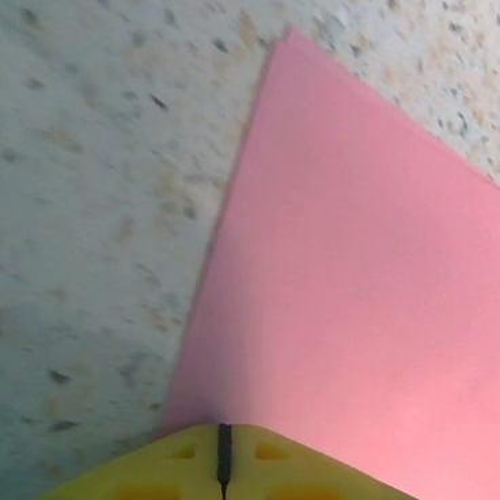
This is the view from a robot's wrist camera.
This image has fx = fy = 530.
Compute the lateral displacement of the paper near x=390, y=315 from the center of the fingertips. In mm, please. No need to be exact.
36 to the right
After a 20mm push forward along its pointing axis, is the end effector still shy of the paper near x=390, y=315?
yes
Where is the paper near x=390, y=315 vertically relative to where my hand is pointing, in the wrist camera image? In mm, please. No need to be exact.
9 up
